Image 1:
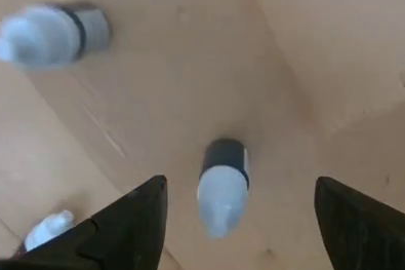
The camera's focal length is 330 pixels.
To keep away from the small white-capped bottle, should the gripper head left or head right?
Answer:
Right
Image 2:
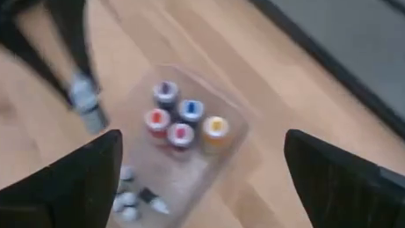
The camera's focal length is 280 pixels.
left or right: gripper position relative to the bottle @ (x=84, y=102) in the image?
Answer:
Right
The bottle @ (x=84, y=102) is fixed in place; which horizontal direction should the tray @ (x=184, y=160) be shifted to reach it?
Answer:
Left
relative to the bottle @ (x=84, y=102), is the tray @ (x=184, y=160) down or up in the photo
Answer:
Down
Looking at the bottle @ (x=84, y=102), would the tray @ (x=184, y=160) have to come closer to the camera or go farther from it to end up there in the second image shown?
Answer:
Closer
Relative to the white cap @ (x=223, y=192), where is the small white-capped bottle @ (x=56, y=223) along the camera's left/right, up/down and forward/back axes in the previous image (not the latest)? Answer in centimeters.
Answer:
7.5 cm to the left, 2.2 cm down and 4.6 cm forward
